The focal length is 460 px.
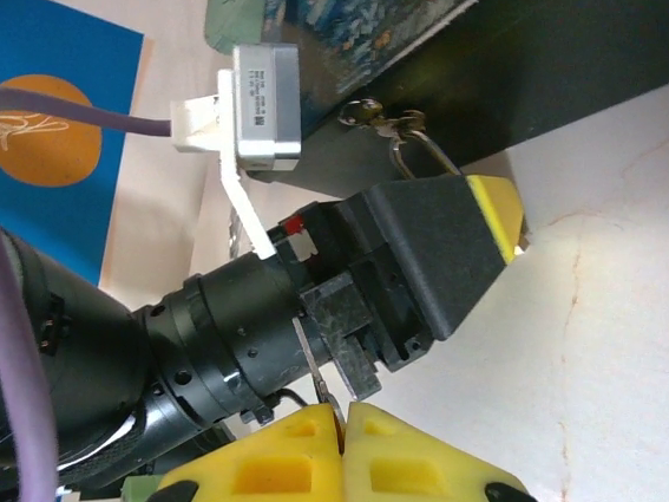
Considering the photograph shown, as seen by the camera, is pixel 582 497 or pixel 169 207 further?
pixel 169 207

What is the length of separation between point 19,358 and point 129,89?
2.492 ft

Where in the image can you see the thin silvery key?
[314,367]

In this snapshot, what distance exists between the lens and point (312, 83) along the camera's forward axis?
8.67 inches

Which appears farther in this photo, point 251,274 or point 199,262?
point 199,262

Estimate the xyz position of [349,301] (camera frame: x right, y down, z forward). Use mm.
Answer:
(5, 16, 145)

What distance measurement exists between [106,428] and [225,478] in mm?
94

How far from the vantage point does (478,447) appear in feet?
0.673

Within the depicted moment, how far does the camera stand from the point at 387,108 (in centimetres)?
18.9

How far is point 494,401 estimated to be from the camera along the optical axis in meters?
0.202

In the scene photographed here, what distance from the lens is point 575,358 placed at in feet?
0.571

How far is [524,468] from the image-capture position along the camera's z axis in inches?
7.23

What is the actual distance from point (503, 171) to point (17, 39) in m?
0.745

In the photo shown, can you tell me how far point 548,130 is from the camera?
0.661 ft

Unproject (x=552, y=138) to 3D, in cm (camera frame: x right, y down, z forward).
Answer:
(9.4, -4.8, 20.0)

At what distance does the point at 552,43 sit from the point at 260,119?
0.098 meters

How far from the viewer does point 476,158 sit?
235 mm

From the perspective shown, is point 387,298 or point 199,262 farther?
point 199,262
